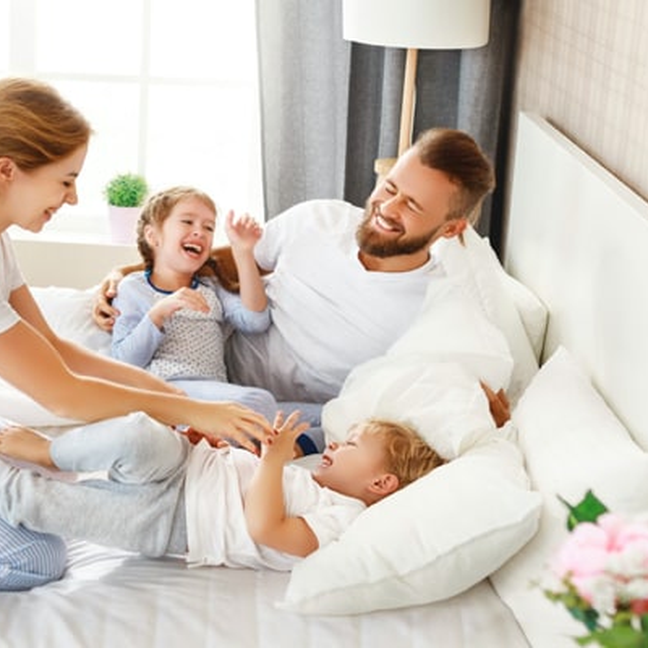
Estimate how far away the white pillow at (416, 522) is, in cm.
187.7
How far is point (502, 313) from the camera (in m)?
2.695
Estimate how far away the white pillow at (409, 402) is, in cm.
231.1
